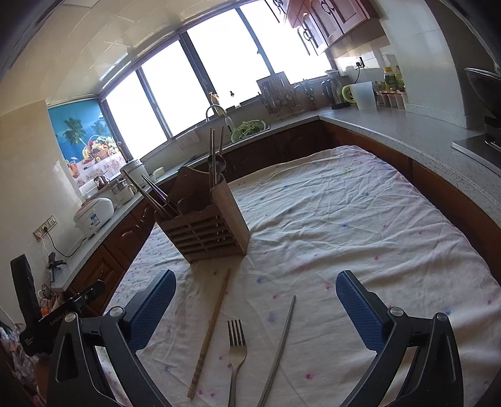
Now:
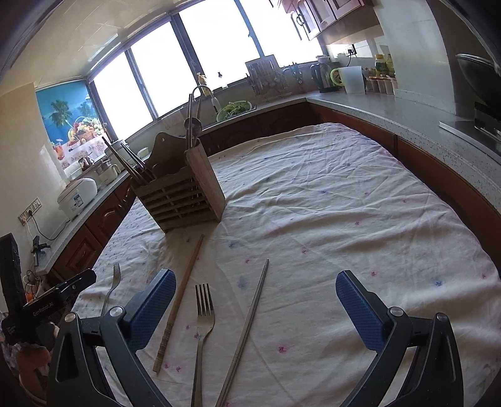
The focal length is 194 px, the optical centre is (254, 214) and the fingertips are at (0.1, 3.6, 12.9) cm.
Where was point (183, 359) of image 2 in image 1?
[217, 386]
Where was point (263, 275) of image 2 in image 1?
[290, 310]
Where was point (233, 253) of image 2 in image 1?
[261, 288]
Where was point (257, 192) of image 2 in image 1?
[280, 225]
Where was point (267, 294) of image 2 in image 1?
[295, 328]
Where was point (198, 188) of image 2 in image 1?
[224, 224]
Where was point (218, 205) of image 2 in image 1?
[243, 239]
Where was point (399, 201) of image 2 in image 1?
[415, 233]
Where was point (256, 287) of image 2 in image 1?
[285, 322]
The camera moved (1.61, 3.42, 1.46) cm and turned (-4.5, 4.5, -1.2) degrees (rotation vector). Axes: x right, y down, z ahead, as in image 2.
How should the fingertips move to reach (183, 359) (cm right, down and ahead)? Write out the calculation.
Same point in image 1: (217, 386)
Lens distortion: too large to triangulate
Depth ~ 15.6 cm
Right of the camera ~ -7.7 cm
Down from the camera ~ 15.8 cm
From the fingertips = (right, down, depth) - fingertips = (-7.7, 15.8, 15.6) - (0.1, 3.6, 12.9) = (-7.8, 12.2, 2.7) cm
Between the fingers? no
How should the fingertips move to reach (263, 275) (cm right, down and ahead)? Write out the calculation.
Same point in image 1: (290, 310)
Lens distortion: too large to triangulate
Depth ~ 22.1 cm
Right of the camera ~ 1.0 cm
Down from the camera ~ 7.2 cm
From the fingertips = (right, down, depth) - fingertips = (1.0, 7.2, 22.1) - (0.1, 3.6, 12.9) = (0.9, 3.6, 9.2) cm
Between the fingers? no
